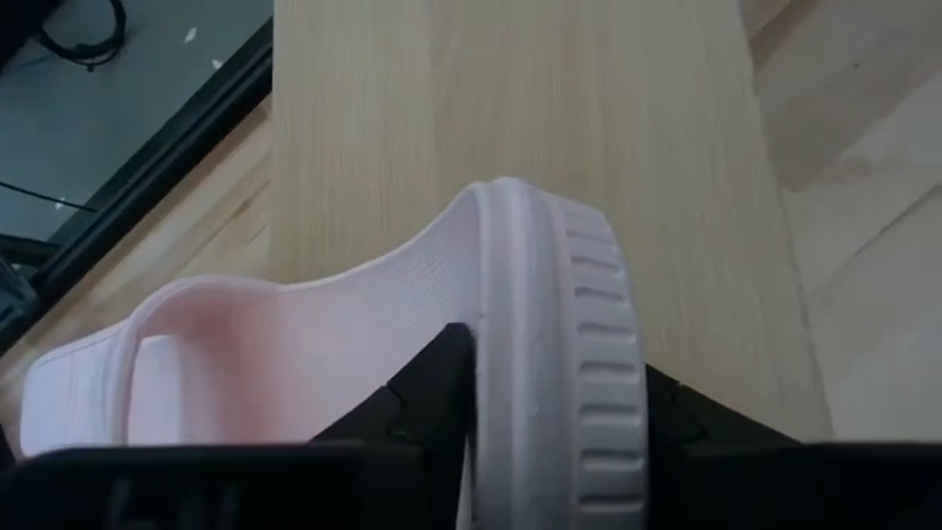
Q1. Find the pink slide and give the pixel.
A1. (486, 367)

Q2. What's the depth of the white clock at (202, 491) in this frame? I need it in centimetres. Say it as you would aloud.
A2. not visible

